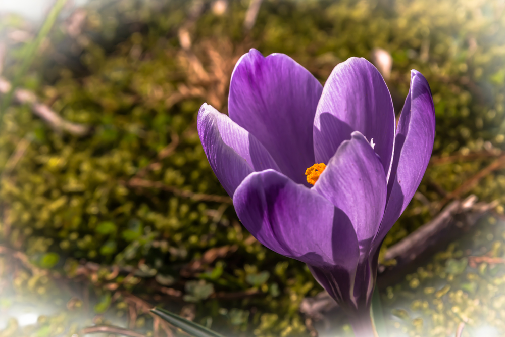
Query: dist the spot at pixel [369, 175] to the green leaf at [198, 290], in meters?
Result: 0.075m.
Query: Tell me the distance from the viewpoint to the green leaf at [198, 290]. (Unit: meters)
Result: 0.173m.
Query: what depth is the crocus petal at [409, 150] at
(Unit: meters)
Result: 0.122m.
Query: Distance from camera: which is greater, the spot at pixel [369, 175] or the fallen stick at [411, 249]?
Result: The fallen stick at [411, 249].
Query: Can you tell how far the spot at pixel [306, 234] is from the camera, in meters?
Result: 0.119m.
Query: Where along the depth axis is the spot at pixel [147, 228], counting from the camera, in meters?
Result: 0.196m.
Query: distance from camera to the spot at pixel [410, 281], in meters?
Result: 0.171m.
